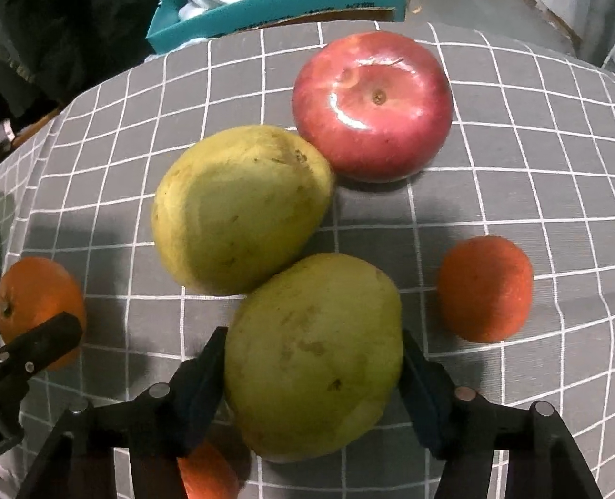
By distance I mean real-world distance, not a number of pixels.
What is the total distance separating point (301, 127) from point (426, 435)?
0.396 feet

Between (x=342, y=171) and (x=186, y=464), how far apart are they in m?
0.138

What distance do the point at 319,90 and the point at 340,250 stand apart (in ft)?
0.252

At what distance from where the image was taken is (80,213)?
0.170 metres

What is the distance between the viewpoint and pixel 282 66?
0.171 metres

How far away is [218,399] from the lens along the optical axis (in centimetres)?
8.7

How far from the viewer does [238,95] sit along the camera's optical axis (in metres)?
0.176

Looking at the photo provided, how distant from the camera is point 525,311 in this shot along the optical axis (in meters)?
0.091

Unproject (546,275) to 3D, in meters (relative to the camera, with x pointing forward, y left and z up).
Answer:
(0.121, -0.130, -0.013)

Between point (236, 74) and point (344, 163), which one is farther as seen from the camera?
point (236, 74)

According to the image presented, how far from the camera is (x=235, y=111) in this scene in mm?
174

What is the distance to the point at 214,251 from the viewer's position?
91 mm

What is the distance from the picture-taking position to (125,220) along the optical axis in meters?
0.166

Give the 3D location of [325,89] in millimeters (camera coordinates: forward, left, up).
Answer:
(105, -7, 64)

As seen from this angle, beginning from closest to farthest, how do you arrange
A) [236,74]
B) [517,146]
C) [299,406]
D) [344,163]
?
1. [299,406]
2. [344,163]
3. [517,146]
4. [236,74]

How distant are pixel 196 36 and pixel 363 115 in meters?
0.338

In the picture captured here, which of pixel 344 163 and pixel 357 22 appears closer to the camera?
pixel 344 163

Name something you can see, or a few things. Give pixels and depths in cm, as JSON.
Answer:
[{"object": "red apple", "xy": [372, 105], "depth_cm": 10.3}, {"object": "green mango", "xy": [315, 357], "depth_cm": 7.4}]
